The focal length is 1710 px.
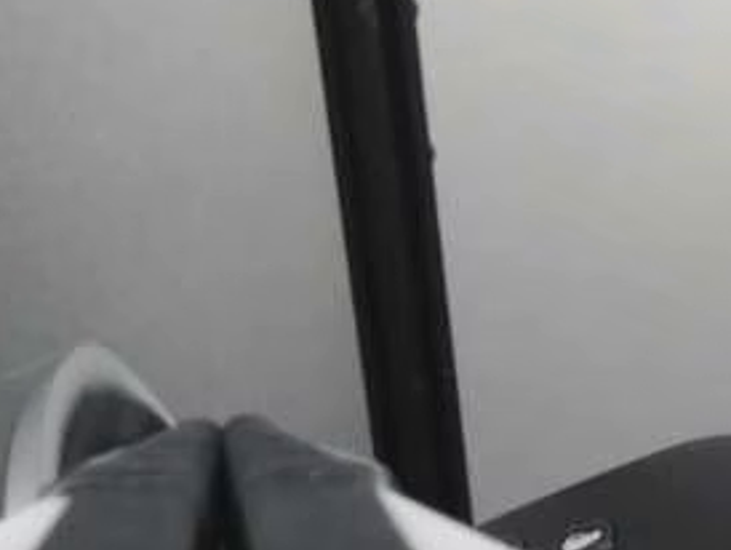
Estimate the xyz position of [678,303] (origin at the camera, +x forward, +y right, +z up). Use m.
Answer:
(0.529, 0.095, -0.009)

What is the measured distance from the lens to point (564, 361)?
50.5cm

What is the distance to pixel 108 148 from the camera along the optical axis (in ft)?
1.304

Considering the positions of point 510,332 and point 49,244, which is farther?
point 510,332

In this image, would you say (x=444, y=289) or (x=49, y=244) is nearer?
(x=49, y=244)

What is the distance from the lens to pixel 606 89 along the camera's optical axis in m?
0.489

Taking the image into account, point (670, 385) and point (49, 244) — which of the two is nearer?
point (49, 244)

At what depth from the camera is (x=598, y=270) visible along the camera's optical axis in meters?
0.504

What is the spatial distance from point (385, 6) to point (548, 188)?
7.8 centimetres

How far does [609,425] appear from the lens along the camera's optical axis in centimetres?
52.4

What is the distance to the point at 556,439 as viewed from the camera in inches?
20.15

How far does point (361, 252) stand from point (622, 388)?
11.2 cm

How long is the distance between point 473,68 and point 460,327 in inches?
2.81

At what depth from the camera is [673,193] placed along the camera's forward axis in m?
0.515

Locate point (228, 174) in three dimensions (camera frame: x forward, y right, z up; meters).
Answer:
(0.423, -0.034, 0.025)

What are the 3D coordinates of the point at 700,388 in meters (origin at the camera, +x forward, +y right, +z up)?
(0.545, 0.105, -0.036)

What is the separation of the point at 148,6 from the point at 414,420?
142 mm

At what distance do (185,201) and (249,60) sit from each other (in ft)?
0.126

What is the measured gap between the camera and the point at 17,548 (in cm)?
8.6

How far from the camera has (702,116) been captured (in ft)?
1.686

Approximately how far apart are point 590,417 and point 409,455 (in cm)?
7.1
